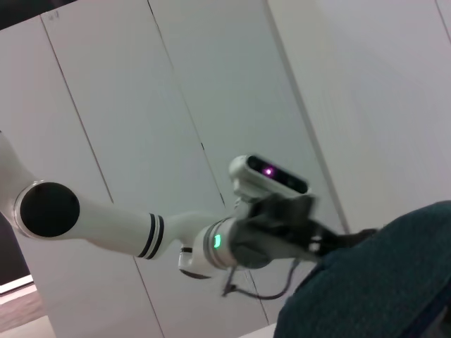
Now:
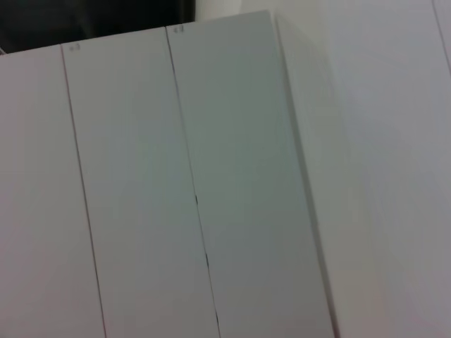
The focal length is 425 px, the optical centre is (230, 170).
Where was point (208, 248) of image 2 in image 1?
[222, 182]
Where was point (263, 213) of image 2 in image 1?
[268, 141]
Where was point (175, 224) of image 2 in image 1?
[187, 166]
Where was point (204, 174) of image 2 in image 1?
[206, 114]
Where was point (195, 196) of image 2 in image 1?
[201, 136]
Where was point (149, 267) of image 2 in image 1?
[172, 209]
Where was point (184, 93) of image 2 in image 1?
[171, 37]
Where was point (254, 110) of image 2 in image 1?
[243, 43]
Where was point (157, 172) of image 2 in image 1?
[161, 120]
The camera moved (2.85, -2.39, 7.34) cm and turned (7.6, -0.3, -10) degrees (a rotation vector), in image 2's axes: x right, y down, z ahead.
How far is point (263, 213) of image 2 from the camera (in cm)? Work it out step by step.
In image 1: (268, 141)
Lens distortion: small
With the camera's turn undone = (268, 141) rotated by (-7.6, 0.3, 10) degrees = (270, 204)
Disparity in y = 204 - 213 = -9 px, too small to triangulate
Depth by eye ~ 140.9 cm
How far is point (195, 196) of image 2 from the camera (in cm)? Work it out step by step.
In image 1: (201, 136)
Lens distortion: small
With the camera's turn undone = (201, 136) rotated by (-7.6, 0.3, 10) degrees = (205, 188)
Disparity in x = 205 - 195 = 10 px
Pixels from centre = 205 - 230 = -25 px
Depth = (focal length * move right - pixels from centre * move ahead) / disparity = (425 * 2.85 - (-25) * 7.34) / 10 = (1211.25 - (-183.5)) / 10 = 1394.75 / 10 = 139.5 cm
